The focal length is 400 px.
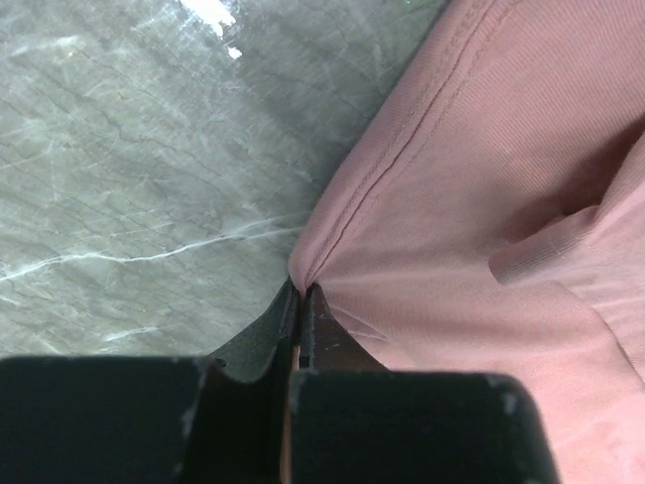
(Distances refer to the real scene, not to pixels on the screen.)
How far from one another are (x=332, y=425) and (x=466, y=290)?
129 mm

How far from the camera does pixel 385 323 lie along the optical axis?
15.9 cm

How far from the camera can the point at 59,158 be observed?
0.383 feet

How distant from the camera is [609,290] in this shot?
5.55 inches

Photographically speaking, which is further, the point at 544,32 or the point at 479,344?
the point at 479,344

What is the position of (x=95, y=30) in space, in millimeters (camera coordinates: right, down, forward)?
(-55, -52, 95)

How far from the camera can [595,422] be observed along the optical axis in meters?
0.203

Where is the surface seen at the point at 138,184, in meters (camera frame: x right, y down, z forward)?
(-0.057, -0.019, 0.122)

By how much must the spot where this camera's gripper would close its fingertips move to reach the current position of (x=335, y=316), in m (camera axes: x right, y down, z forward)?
(0.012, 0.011, 0.009)

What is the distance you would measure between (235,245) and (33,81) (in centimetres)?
7.2

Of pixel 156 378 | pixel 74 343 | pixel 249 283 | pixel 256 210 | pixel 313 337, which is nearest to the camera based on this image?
pixel 156 378

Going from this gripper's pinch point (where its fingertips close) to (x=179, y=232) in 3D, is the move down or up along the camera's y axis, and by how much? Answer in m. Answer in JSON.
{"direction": "up", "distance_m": 0.022}

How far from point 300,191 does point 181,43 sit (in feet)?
0.167

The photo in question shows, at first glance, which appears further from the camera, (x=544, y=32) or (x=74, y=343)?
(x=74, y=343)

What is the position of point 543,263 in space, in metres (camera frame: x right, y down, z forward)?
(0.063, 0.005, 0.110)

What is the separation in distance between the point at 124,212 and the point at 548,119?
0.131m

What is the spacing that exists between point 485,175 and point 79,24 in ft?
0.378

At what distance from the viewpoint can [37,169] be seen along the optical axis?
0.119 metres

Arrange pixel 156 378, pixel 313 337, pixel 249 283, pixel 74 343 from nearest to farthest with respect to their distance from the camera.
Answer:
pixel 156 378 < pixel 313 337 < pixel 249 283 < pixel 74 343

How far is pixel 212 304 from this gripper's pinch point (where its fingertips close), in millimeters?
39

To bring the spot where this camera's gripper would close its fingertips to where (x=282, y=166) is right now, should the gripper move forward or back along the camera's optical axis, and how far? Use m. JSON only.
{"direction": "back", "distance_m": 0.031}

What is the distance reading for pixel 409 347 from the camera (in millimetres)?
166

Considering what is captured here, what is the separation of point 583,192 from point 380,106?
0.069 meters

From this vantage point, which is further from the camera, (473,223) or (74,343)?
(74,343)

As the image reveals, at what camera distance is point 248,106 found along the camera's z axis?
0.350ft

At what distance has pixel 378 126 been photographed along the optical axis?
107 millimetres

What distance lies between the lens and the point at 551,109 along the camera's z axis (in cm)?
10.5
